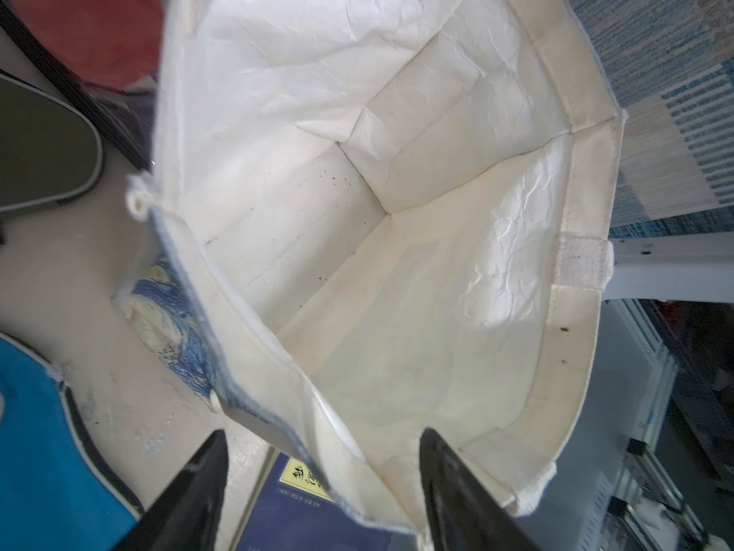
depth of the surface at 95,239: 11 inches
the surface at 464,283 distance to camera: 10 inches
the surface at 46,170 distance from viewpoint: 10 inches
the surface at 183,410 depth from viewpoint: 12 inches
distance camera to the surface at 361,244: 16 inches
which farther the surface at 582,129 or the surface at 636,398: the surface at 636,398
